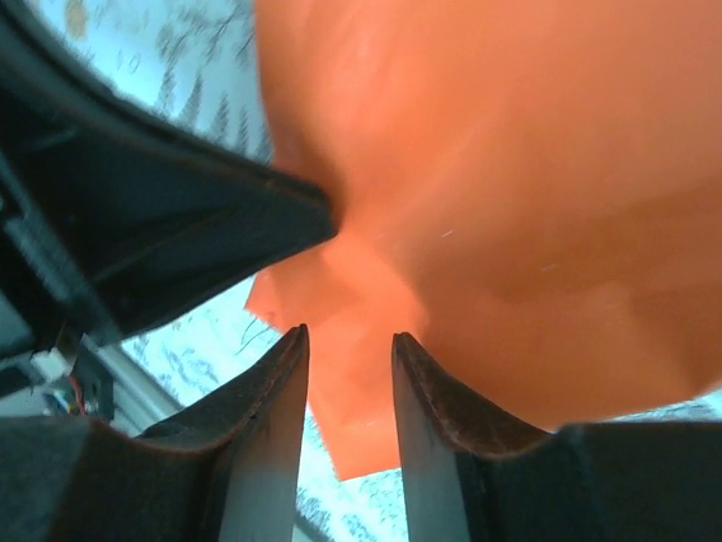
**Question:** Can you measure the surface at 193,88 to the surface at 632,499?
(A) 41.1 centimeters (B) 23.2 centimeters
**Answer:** B

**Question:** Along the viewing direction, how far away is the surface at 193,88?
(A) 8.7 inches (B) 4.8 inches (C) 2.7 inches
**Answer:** A

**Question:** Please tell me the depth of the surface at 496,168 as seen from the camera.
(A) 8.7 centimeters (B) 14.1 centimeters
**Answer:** B

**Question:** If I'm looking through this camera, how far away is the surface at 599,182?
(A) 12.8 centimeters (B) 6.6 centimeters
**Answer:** A

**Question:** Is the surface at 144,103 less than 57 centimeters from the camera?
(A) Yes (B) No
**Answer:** A

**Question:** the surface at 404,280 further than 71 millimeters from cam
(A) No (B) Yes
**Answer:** B

